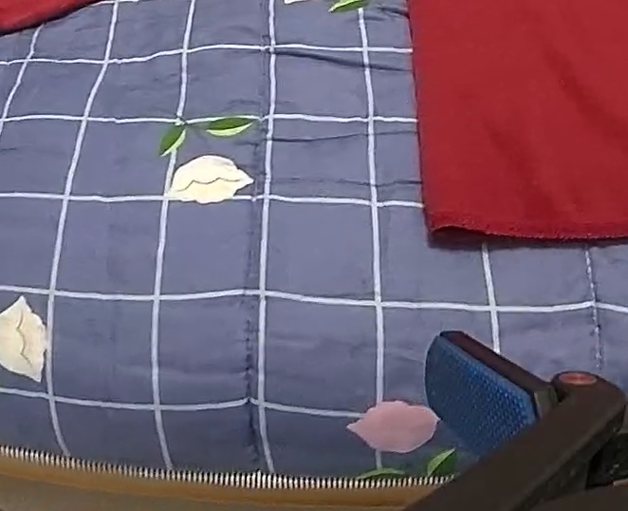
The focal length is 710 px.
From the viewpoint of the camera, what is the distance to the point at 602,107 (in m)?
0.46

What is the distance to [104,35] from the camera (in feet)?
1.77

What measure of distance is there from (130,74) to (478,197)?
0.28 meters

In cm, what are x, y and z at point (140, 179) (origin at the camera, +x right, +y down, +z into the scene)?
(-11.7, -5.1, 46.2)

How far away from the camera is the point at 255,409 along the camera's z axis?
41.4cm

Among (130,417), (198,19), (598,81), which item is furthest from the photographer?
(198,19)

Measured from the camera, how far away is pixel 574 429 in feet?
0.28

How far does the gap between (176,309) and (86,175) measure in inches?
4.76

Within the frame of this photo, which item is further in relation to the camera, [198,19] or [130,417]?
[198,19]

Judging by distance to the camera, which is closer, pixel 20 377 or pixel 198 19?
pixel 20 377

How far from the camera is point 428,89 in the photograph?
1.568ft

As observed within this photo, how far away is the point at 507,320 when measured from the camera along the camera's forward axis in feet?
1.35

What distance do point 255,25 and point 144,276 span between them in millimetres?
225

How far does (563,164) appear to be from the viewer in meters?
0.45

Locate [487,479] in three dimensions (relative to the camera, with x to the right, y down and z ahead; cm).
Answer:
(2.0, 2.6, 7.7)

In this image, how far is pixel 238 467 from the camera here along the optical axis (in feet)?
1.41

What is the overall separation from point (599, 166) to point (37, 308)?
38.0 cm

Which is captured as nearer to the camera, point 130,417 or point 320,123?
point 130,417

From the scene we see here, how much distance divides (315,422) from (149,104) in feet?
0.85

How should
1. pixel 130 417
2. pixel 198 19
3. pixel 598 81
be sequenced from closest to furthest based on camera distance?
pixel 130 417, pixel 598 81, pixel 198 19

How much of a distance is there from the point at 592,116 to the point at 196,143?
28.0cm

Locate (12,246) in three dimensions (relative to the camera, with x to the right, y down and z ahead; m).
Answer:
(-0.202, -0.003, 0.443)

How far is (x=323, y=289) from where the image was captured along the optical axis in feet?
1.40
